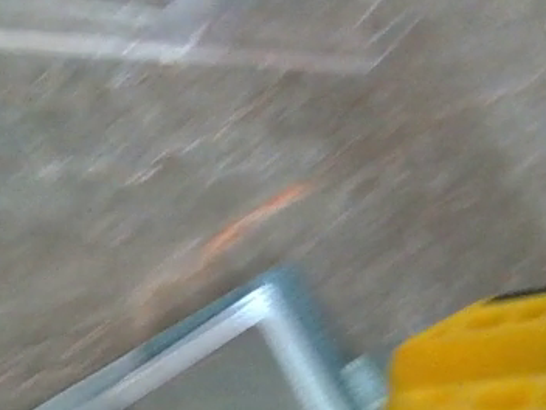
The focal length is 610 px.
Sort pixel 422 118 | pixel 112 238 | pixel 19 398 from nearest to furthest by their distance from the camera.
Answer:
1. pixel 19 398
2. pixel 112 238
3. pixel 422 118

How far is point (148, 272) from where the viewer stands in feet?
0.56

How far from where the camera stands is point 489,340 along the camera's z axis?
6.33 inches

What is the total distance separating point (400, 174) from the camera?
261 millimetres

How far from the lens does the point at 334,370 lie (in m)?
0.20

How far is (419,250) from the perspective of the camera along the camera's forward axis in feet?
0.82

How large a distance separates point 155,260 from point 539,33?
1.100 ft

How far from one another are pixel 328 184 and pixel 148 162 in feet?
0.24

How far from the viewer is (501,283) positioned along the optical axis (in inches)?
10.96

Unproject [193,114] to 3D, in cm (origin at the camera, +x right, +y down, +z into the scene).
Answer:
(-2.6, -2.9, 20.3)

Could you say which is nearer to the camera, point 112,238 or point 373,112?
point 112,238

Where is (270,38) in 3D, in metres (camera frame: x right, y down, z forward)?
(-0.001, -0.063, 0.241)

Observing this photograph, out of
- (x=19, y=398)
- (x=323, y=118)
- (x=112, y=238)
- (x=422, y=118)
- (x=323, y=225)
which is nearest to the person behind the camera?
(x=19, y=398)

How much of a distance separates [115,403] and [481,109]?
249mm

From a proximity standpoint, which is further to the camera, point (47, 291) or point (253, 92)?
point (253, 92)

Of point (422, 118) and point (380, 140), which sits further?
point (422, 118)

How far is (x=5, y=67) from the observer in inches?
6.65

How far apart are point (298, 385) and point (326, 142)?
3.81 inches

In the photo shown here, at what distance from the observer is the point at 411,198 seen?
0.852 ft

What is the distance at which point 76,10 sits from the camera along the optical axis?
0.19m

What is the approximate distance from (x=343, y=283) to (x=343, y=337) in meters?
0.02

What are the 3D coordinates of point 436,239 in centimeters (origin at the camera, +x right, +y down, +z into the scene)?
(6.9, 1.5, 26.0)

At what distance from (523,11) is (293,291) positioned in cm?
29.5
